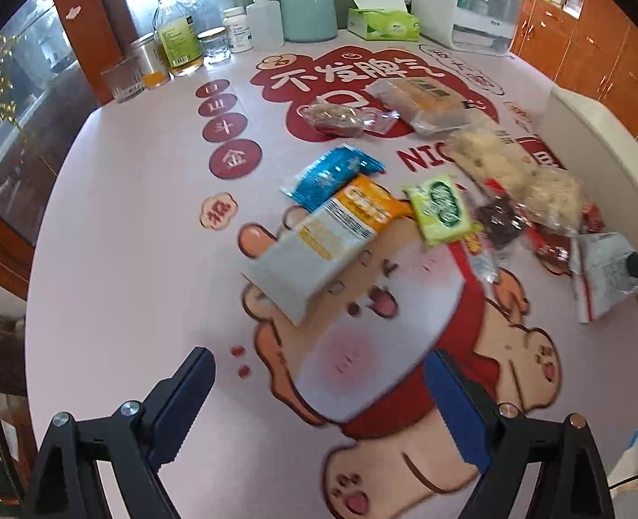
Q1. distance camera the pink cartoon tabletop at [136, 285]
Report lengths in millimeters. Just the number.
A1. 197

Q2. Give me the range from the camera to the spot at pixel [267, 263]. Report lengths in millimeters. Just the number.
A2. 187

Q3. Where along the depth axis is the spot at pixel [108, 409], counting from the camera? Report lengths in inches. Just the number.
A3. 5.8

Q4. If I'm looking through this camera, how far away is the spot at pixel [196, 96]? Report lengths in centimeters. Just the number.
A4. 34.0

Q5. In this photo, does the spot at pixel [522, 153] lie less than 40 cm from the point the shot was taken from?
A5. yes

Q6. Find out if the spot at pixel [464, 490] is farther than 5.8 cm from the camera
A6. yes

